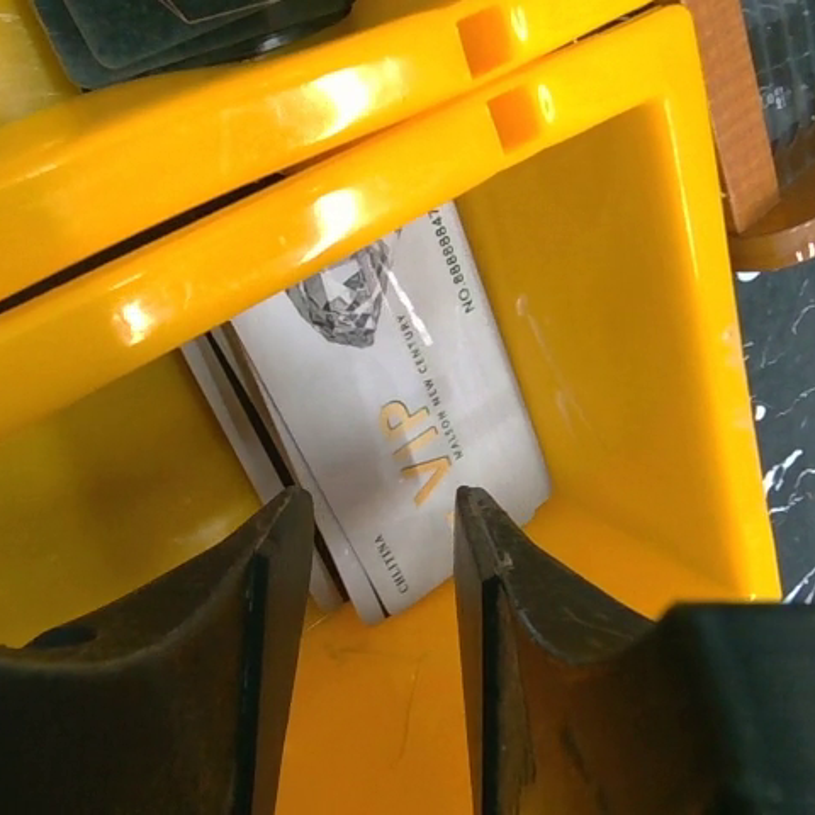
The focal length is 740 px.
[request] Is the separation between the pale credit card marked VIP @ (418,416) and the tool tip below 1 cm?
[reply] no
